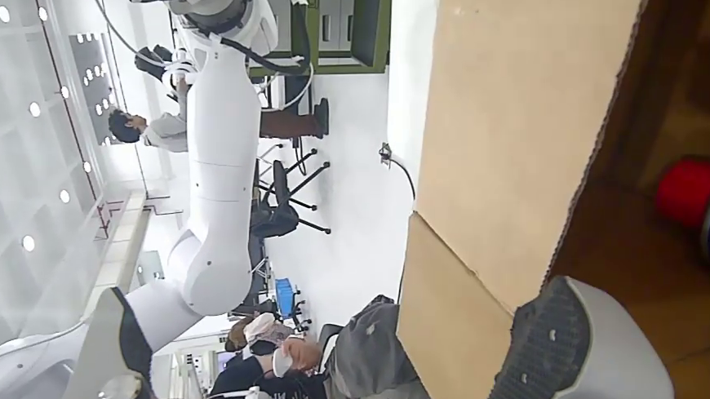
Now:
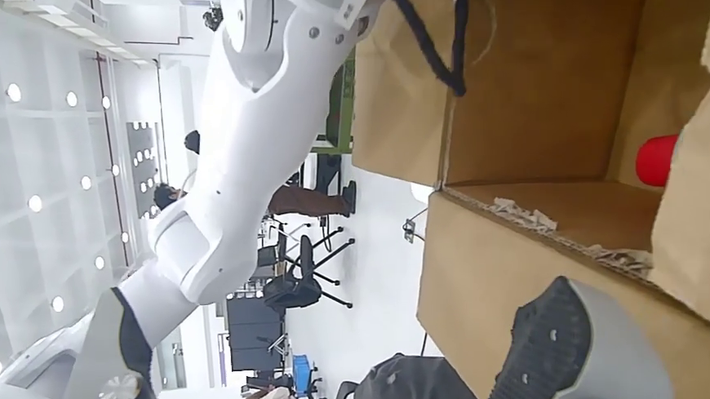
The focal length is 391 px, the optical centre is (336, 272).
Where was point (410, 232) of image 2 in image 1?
[387, 156]
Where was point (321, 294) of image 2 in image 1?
[298, 221]
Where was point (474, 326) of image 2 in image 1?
[454, 392]
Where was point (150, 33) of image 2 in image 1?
out of view
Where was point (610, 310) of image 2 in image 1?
on the gripper
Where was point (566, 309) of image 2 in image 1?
on the gripper
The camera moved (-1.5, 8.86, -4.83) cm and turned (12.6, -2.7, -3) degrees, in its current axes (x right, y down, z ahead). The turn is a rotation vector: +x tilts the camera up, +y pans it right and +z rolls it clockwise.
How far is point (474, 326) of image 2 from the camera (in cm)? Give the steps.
Match in image 1: (454, 392)
Lens distortion: small
Without the rotation = (454, 392) rotated by (-12.6, 2.7, 3) degrees = (478, 505)
Parallax in y = 505 - 326 = 179 px
Pixels from centre = 505 - 272 = 233 px
Depth = (focal length * move down - pixels from centre * move ahead) / parallax = (391 * 8.86 - 233 * (-4.83)) / 179 = (3464.26 - (-1125.39)) / 179 = 4589.65 / 179 = 25.6 cm
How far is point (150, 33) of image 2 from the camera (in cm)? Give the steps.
Match in image 1: out of view, so can't triangulate
Depth by eye: about 553.9 cm
